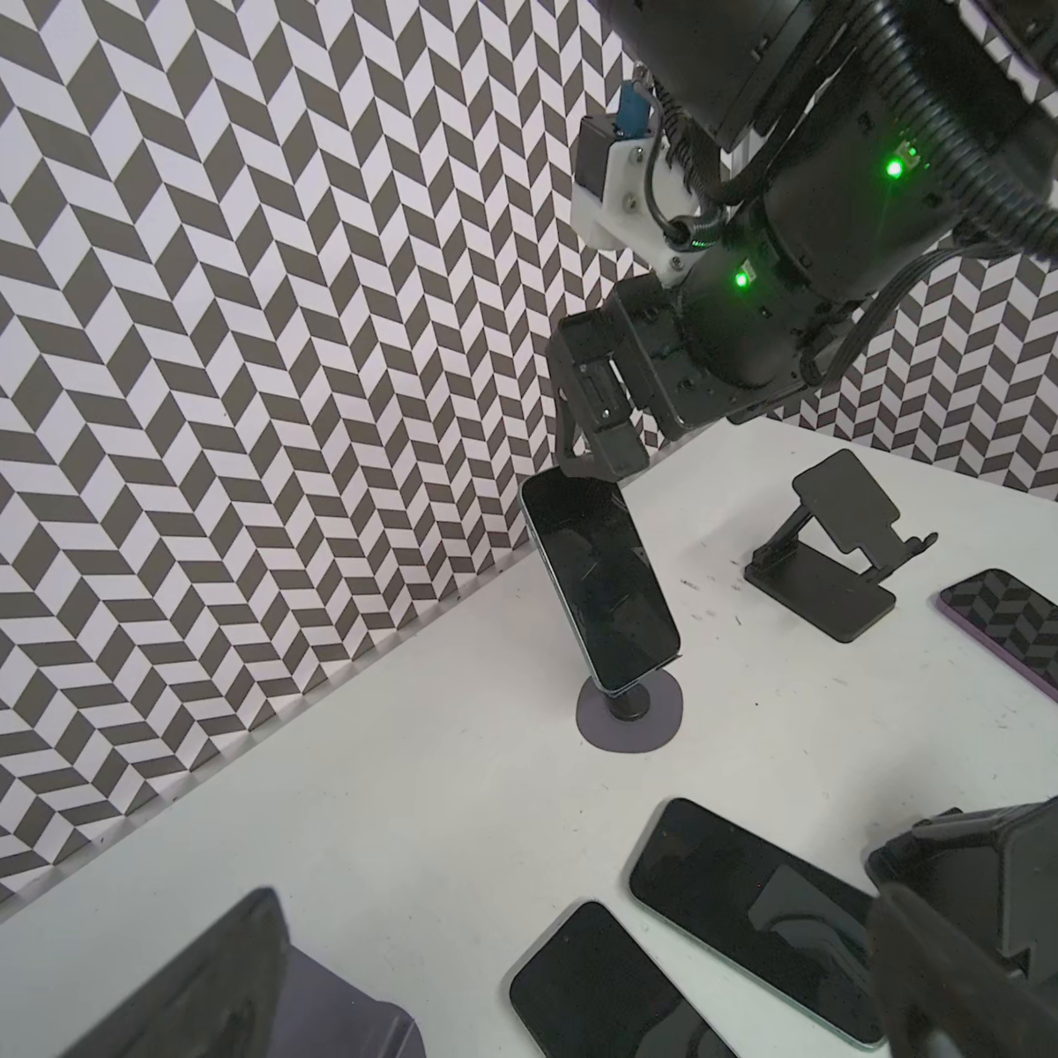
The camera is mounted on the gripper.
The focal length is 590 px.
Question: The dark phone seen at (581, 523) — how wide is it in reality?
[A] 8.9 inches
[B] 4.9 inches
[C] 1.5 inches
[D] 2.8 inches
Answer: D

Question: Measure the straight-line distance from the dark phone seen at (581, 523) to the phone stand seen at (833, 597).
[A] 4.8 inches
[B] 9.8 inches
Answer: B

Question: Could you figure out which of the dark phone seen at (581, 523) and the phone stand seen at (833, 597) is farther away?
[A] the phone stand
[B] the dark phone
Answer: A

